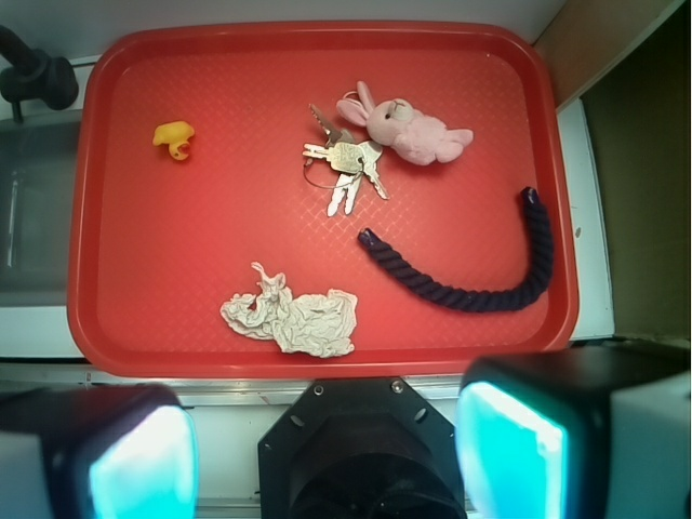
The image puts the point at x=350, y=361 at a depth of 26.8 cm.
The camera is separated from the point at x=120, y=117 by 29.9 cm.
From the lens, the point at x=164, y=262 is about 28.6 cm away.
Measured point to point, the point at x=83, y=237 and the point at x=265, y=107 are 18.3 cm apart.
